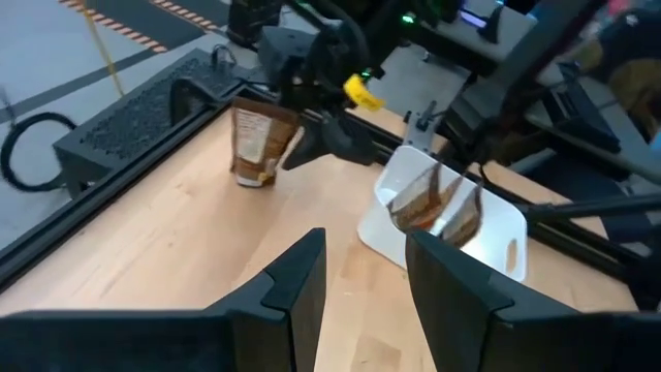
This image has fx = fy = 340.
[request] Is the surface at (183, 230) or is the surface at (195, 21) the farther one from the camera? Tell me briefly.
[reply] It would be the surface at (195, 21).
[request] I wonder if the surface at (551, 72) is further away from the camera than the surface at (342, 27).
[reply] Yes.
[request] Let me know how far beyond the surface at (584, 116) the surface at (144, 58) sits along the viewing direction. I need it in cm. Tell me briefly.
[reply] Just about 118.4 centimetres.
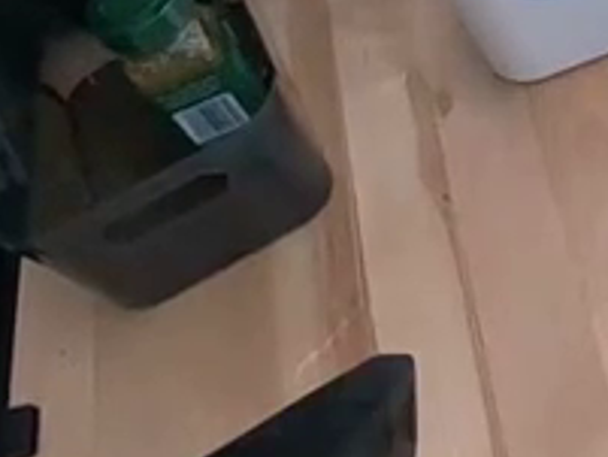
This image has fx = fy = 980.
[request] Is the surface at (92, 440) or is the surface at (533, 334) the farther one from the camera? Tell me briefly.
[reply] It would be the surface at (92, 440).
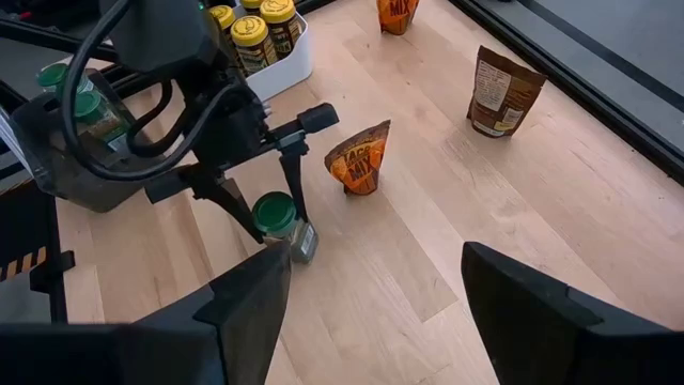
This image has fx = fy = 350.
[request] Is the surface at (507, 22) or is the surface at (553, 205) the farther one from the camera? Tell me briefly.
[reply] It would be the surface at (507, 22).
